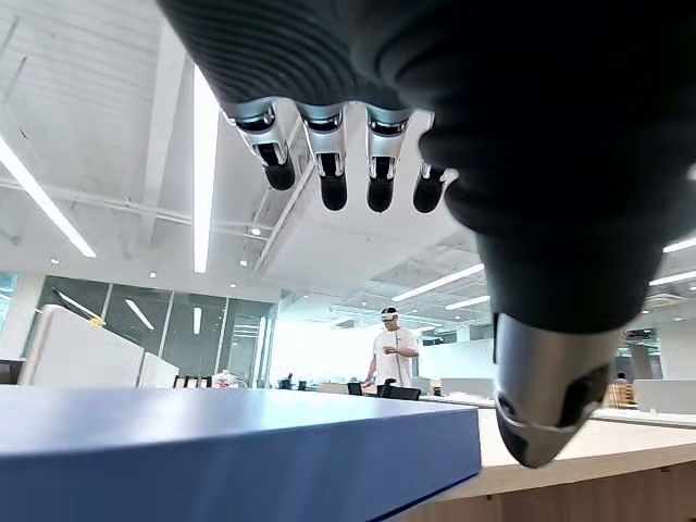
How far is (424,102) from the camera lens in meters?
0.06

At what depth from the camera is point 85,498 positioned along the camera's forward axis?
2.73 inches

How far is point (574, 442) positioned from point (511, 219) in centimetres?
38.0

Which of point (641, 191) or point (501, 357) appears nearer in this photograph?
point (641, 191)

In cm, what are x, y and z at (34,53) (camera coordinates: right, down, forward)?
(-199.9, -140.8, 207.1)

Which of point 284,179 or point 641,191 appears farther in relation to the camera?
point 284,179

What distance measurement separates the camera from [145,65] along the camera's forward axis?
2.14 meters

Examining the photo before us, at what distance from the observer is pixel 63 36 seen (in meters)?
1.97

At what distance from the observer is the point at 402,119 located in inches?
4.91

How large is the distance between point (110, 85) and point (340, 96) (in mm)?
3013

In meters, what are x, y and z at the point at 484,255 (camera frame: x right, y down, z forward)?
(0.027, -0.005, 0.073)

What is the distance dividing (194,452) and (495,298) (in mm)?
82

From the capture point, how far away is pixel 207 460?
0.283ft

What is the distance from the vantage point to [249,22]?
6.0 centimetres

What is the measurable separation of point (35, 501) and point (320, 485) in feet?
0.23

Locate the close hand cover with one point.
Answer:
[522, 121]

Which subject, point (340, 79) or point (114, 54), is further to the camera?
point (114, 54)

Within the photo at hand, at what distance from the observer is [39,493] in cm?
6.4
